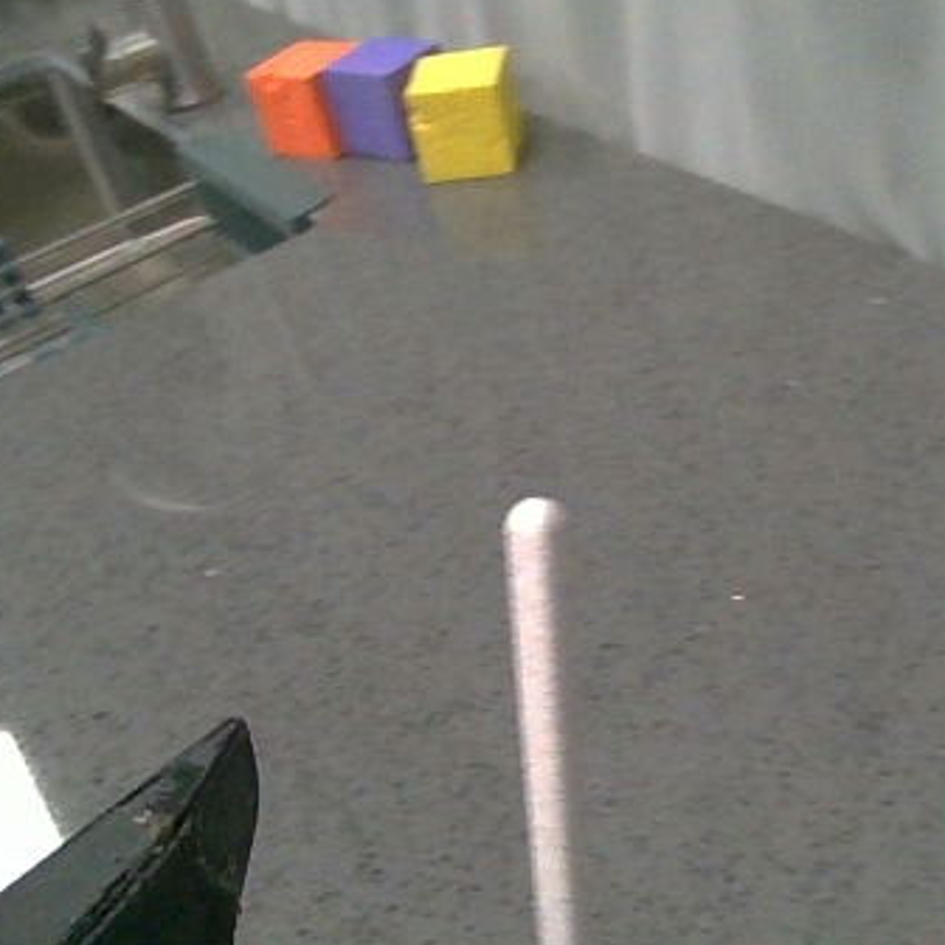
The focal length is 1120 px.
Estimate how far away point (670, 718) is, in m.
0.39
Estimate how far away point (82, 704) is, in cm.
43.7
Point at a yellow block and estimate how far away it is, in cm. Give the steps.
Location: (462, 105)
Edge pixels: (454, 53), (475, 175)
Size in the image = sqrt((475 - 454)^2 + (175 - 53)^2) = 124 px
True size ≈ 8.0 cm
Distance from the camera = focal length * true size / size in the image = 1120 * 8.0 / 124 = 72.3 cm
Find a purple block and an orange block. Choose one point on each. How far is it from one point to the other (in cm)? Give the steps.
Purple block: pixel (364, 85), depth ≈ 75.5 cm
Orange block: pixel (288, 94), depth ≈ 78.6 cm
Difference in the image plane ≈ 6.1 cm
Depth difference = 78.6 - 75.5 = 3.1 cm
Straight-line distance = sqrt(difference in the image plane^2 + depth difference^2) = sqrt(6.1^2 + 3.1^2) = 6.8 cm
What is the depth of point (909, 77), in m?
0.54
